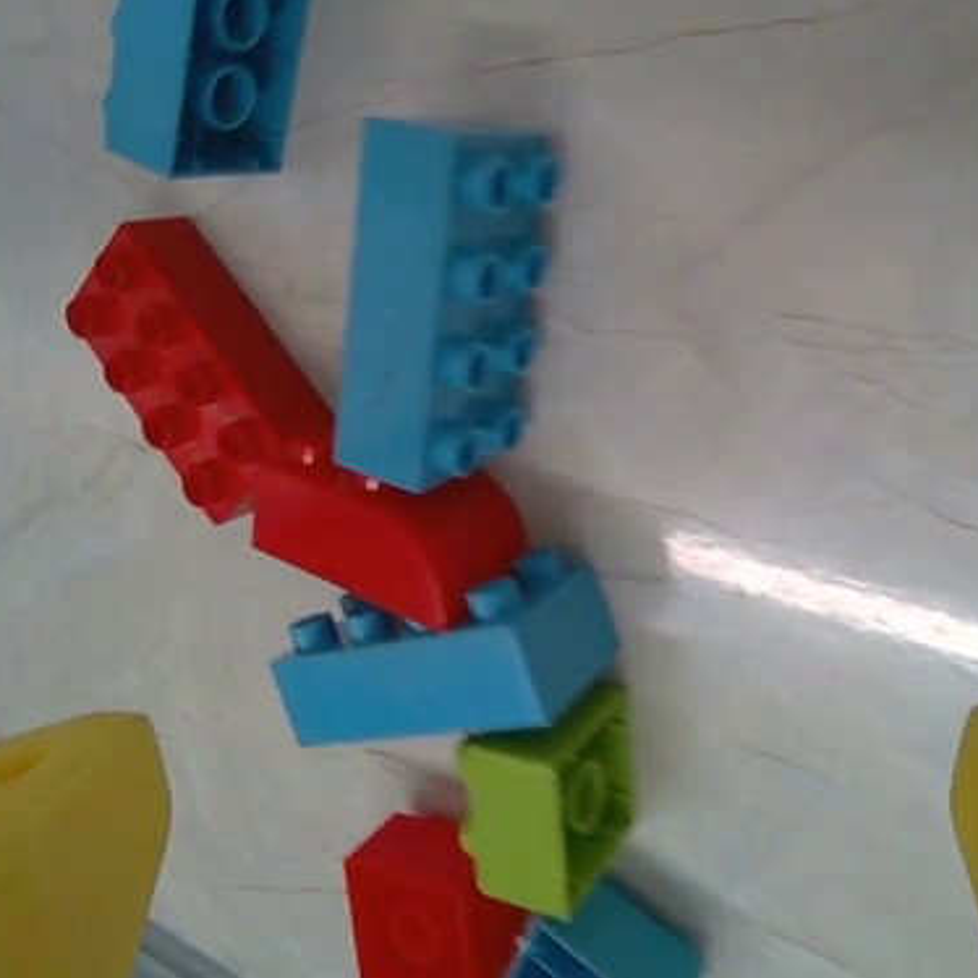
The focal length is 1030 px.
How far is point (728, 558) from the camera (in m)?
0.190
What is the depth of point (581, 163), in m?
0.188
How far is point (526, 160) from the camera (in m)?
0.182
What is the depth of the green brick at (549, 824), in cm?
18.6
